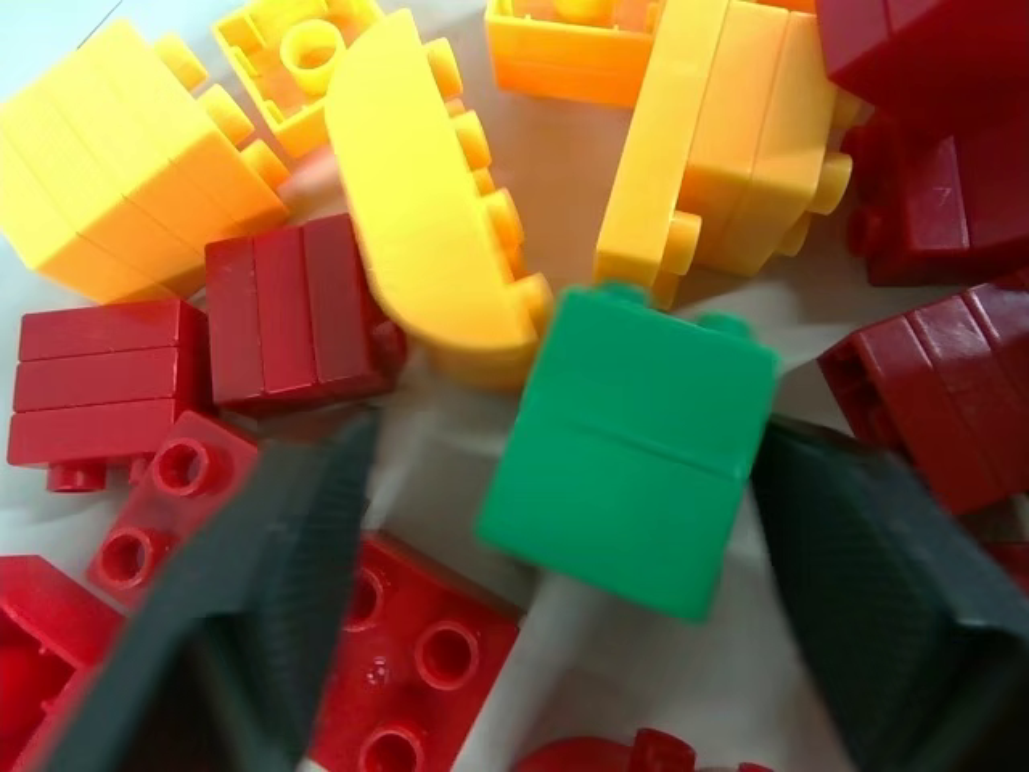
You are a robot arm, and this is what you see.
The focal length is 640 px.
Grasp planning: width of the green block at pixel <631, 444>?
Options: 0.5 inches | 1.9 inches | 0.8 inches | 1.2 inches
1.2 inches

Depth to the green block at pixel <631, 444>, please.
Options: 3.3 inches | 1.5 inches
3.3 inches

